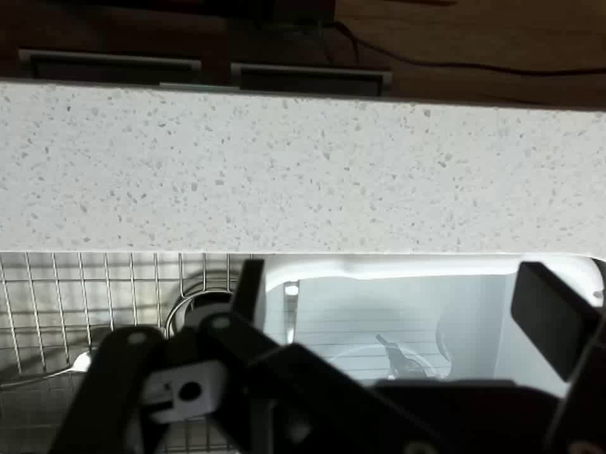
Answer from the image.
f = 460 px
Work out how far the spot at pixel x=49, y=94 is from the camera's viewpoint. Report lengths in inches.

The depth of the spot at pixel x=49, y=94 is 9.6 in.

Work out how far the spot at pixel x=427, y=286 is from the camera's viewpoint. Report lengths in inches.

The depth of the spot at pixel x=427, y=286 is 20.5 in.

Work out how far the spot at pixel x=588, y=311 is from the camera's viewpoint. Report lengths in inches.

The depth of the spot at pixel x=588, y=311 is 5.0 in.

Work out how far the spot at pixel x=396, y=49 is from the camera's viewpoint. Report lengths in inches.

The depth of the spot at pixel x=396, y=49 is 37.0 in.

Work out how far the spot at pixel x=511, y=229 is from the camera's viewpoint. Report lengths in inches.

The depth of the spot at pixel x=511, y=229 is 11.3 in.

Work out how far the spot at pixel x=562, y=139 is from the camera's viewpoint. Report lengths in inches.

The depth of the spot at pixel x=562, y=139 is 10.7 in.

